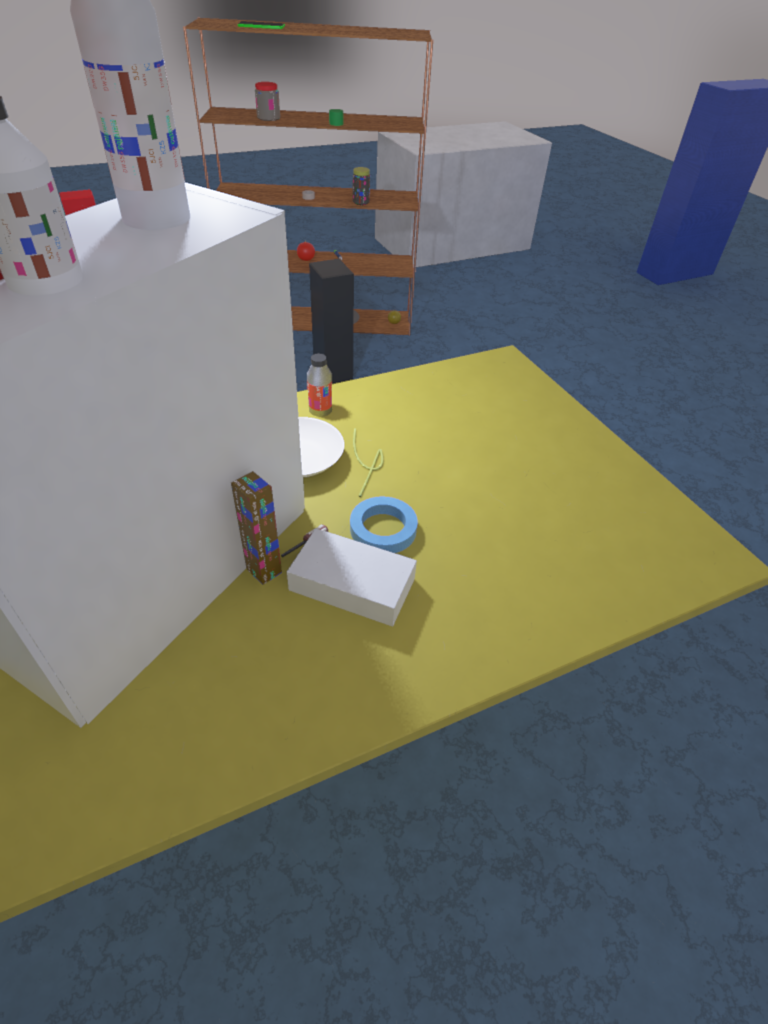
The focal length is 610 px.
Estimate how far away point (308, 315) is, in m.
2.92
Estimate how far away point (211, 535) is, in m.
0.87
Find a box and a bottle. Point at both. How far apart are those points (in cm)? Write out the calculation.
Box: at (352, 576), depth ≈ 92.8 cm
Bottle: at (319, 386), depth ≈ 123.4 cm
Difference across the image ≈ 36.0 cm
Depth difference = 123.4 - 92.8 = 30.6 cm
Distance = √(difference across the image² + depth difference²) = √(36.0² + 30.6²) = 47.2 cm
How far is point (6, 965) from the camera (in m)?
1.13
